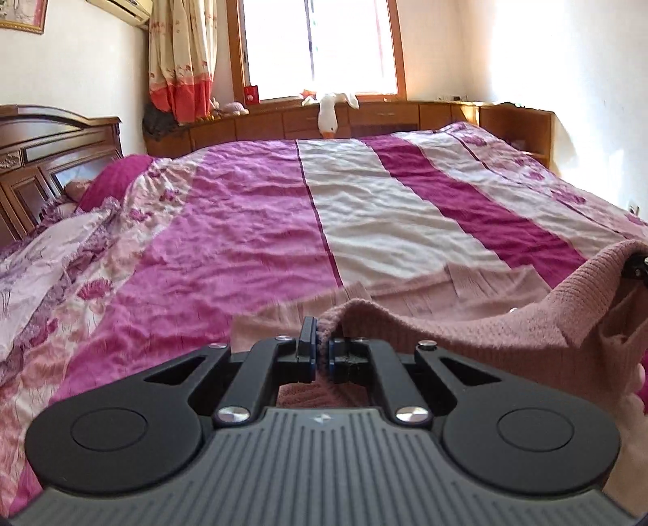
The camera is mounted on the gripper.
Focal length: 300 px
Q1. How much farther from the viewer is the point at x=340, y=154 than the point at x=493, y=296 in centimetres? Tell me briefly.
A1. Estimated 75.7 cm.

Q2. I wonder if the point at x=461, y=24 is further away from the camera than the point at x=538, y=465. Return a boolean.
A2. true

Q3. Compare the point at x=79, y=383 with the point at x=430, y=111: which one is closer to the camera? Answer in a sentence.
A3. The point at x=79, y=383 is nearer the lens.

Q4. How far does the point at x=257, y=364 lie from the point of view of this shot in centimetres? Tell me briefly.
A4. Roughly 8.3 cm from the viewpoint.

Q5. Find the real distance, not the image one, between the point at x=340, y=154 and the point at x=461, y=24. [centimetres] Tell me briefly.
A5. Estimated: 266.9 cm.

